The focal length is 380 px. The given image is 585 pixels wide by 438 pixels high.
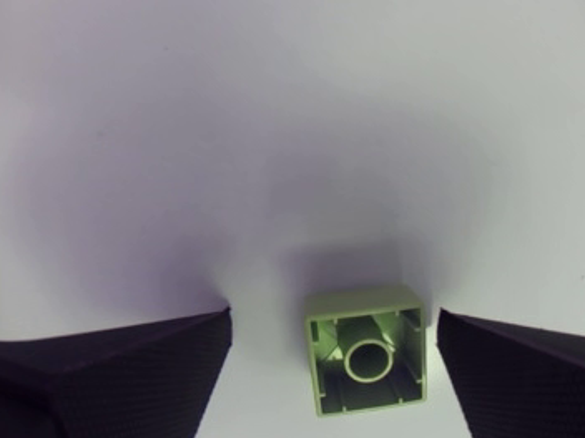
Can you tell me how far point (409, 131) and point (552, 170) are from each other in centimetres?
5.6

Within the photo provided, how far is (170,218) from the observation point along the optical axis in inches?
4.49

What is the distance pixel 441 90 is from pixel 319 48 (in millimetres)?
41

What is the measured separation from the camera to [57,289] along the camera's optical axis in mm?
117

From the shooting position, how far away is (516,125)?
10.9 cm

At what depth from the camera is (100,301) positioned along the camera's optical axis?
0.384ft

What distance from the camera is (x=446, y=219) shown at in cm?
11.3

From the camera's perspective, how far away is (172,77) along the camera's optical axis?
0.362 ft

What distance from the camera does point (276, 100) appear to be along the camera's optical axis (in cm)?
11.0

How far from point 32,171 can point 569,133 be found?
197mm

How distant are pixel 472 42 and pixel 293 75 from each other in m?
0.062

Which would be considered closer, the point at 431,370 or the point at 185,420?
the point at 185,420

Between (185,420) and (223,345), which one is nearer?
(185,420)

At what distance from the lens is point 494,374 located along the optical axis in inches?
2.72

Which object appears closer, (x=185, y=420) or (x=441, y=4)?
(x=185, y=420)

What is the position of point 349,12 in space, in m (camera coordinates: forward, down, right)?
(0.107, -0.066, 0.017)

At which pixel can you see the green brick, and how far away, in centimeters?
[366, 350], 10.4 centimeters

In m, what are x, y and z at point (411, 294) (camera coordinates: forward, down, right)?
(0.101, 0.021, 0.033)
